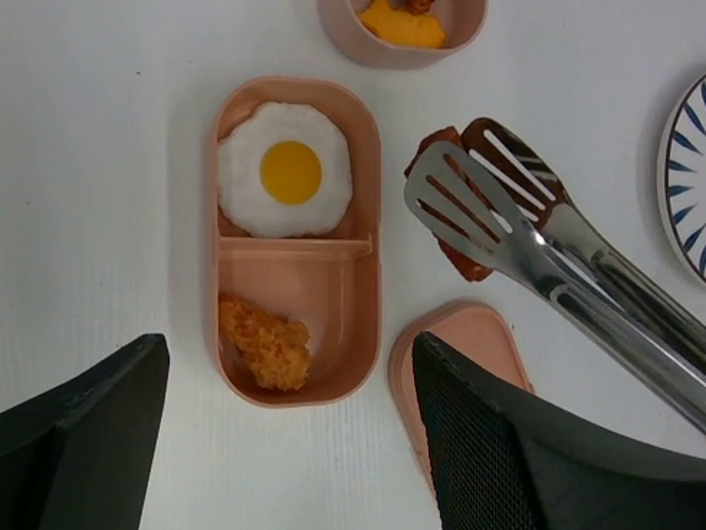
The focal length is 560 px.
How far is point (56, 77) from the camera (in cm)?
32.3
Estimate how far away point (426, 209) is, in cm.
27.7
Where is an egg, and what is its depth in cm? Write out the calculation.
Location: (282, 162)
Edge pixels: (284, 102), (284, 236)
Apparent span = 236 - 102 = 134 px
True span ≈ 8.4 cm
Depth = focal length * true span / apparent span = 560 * 8.4 / 134 = 35.1 cm
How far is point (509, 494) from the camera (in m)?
0.083
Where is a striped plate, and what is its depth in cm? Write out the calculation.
Location: (698, 143)
Edge pixels: (695, 84), (695, 272)
Apparent span = 272 - 84 = 188 px
True span ≈ 15.4 cm
Depth = focal length * true span / apparent span = 560 * 15.4 / 188 = 45.9 cm
